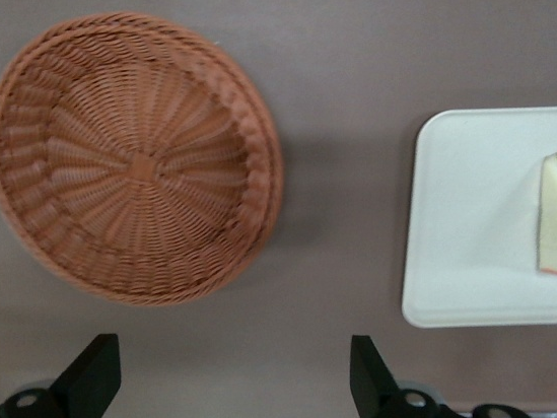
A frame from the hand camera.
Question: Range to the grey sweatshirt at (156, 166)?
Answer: I'd need a view that shows the grey sweatshirt, and this one doesn't.

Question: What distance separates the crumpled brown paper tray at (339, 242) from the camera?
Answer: I can't spot any crumpled brown paper tray.

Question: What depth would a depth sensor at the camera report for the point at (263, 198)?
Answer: Along the camera's viewing axis, the point at (263, 198) is 39.8 cm out.

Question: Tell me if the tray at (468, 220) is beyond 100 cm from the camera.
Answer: No.

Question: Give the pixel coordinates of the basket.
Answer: (134, 159)

